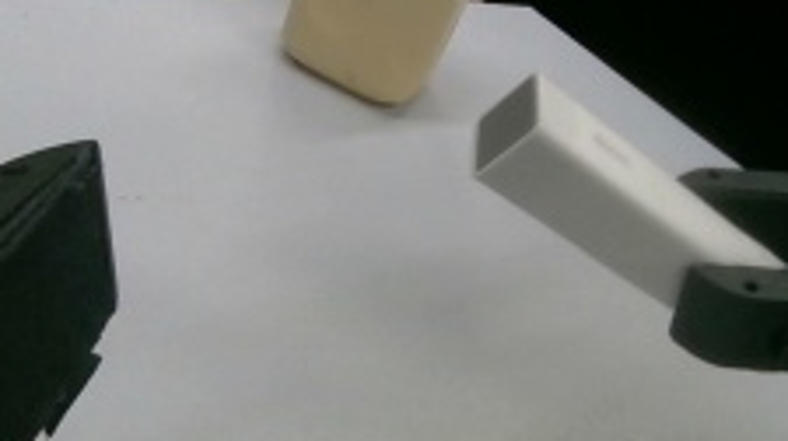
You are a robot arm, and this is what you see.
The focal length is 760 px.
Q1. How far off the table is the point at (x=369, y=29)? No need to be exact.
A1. 4 cm

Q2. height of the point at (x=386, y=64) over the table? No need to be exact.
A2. 3 cm

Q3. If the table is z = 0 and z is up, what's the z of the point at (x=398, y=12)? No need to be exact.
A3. 6 cm

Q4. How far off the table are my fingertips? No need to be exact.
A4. 14 cm

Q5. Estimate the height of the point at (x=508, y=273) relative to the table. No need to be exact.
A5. 0 cm

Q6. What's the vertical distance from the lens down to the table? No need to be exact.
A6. 19 cm

